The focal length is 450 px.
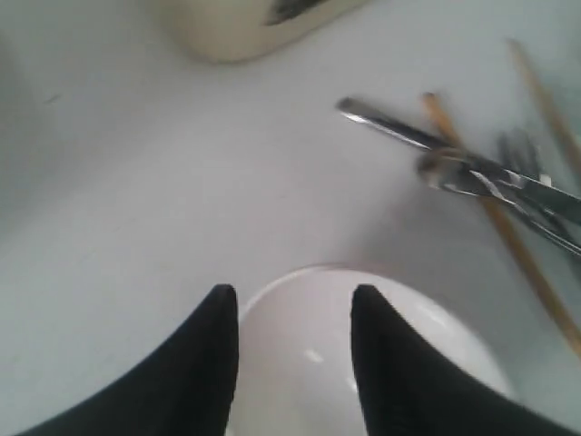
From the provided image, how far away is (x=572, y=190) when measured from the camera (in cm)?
26.0

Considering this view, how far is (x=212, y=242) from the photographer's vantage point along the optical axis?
0.240 meters

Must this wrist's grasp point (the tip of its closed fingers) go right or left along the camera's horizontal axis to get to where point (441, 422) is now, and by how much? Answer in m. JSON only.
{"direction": "right", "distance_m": 0.019}

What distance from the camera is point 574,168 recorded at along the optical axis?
0.878 feet

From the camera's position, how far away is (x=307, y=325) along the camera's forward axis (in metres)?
0.209

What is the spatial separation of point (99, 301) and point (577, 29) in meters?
0.357

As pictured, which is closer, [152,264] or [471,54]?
[152,264]

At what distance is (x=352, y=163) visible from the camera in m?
0.263

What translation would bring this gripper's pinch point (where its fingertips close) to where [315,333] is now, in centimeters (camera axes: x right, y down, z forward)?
(1.1, 3.2, 9.0)

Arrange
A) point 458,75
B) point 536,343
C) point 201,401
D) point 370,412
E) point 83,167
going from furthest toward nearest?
point 458,75
point 83,167
point 536,343
point 370,412
point 201,401

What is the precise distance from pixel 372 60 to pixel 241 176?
12.1cm

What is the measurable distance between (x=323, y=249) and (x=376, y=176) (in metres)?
0.055

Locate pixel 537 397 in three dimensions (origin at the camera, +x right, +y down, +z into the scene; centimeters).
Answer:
(11.9, 9.5, 21.5)

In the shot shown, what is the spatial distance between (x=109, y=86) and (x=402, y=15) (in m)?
0.202

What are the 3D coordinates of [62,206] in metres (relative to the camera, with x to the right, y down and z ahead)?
(-0.123, 0.005, 0.245)

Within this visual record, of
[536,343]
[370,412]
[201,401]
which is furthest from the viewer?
[536,343]

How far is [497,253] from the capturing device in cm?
24.5

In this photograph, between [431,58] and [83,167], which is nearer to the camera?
[83,167]

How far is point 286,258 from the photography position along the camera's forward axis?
0.237 meters

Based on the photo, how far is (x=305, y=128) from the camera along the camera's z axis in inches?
10.71

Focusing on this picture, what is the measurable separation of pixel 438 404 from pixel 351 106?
22.7 centimetres

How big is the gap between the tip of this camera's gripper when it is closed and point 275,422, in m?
0.101

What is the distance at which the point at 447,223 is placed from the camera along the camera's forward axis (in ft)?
0.822

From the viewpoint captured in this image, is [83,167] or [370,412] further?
[83,167]

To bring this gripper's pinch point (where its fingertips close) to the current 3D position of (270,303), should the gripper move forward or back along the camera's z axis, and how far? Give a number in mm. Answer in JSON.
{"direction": "forward", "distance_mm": 82}

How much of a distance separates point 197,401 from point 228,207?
177mm

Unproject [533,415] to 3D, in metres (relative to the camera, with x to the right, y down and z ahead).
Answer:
(0.035, 0.031, 0.065)
